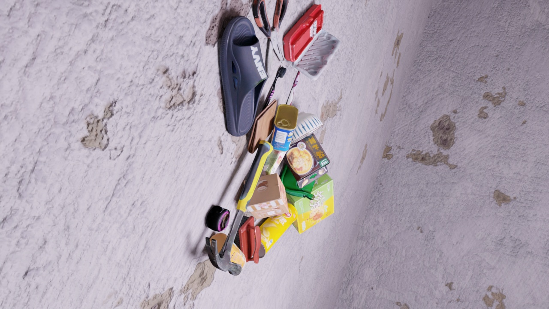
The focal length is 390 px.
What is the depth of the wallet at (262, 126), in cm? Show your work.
Edges: (272, 101), (253, 153)
True size ≈ 13.9 cm
Size in pixels = sqrt((272 - 253)^2 + (153 - 101)^2) = 55 px
Distance from the camera = focal length * true size / size in pixels = 390 * 13.9 / 55 = 98.6 cm
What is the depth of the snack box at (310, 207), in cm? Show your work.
Edges: (288, 202), (331, 179)
True size ≈ 17.1 cm
Size in pixels = sqrt((331 - 288)^2 + (202 - 179)^2) = 49 px
Distance from the camera = focal length * true size / size in pixels = 390 * 17.1 / 49 = 136.1 cm
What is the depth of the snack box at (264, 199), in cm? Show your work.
Edges: (266, 175), (266, 217)
True size ≈ 11.2 cm
Size in pixels = 217 - 175 = 42 px
Distance from the camera = focal length * true size / size in pixels = 390 * 11.2 / 42 = 104.0 cm
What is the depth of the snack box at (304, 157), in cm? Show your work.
Edges: (296, 142), (317, 178)
True size ≈ 12.6 cm
Size in pixels = sqrt((317 - 296)^2 + (178 - 142)^2) = 42 px
Distance from the camera = focal length * true size / size in pixels = 390 * 12.6 / 42 = 117.0 cm
